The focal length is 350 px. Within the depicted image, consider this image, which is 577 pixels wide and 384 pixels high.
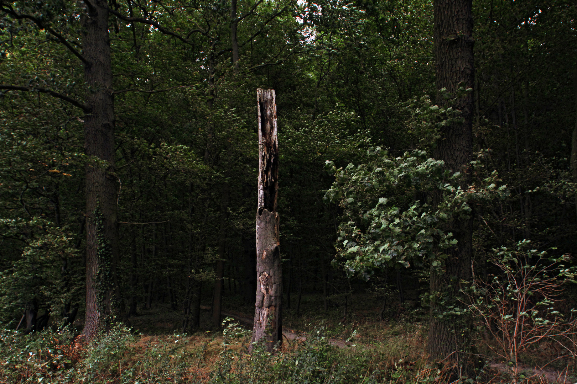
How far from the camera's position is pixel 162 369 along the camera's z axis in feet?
16.5

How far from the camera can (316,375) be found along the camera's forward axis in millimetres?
4523

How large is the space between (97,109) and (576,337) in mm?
11722

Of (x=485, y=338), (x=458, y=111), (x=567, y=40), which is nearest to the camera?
(x=458, y=111)

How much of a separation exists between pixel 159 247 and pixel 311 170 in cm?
818

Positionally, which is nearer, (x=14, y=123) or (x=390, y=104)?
(x=14, y=123)

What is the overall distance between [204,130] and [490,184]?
1040 centimetres

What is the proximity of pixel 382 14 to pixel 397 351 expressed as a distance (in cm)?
1530

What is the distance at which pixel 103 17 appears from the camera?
9.25 m

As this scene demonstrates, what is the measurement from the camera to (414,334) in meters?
8.20

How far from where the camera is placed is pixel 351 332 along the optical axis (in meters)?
12.1

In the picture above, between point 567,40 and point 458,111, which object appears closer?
point 458,111

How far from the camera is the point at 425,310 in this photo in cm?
1360

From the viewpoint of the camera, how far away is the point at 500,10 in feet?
36.2

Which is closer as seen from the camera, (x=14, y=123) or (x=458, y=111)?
(x=458, y=111)

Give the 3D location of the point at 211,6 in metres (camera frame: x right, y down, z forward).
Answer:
(-2.33, -5.61, 10.55)

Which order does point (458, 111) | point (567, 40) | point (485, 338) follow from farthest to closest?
point (567, 40) > point (485, 338) > point (458, 111)

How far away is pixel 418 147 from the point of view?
6.22 metres

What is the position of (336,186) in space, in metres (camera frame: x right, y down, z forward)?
(0.73, -0.08, 5.29)

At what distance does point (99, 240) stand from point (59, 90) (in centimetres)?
379

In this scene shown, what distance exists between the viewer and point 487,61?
10.6 metres

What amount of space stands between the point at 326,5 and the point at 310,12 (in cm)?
75

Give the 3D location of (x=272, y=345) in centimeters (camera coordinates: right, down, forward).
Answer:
(-27, 260, 591)
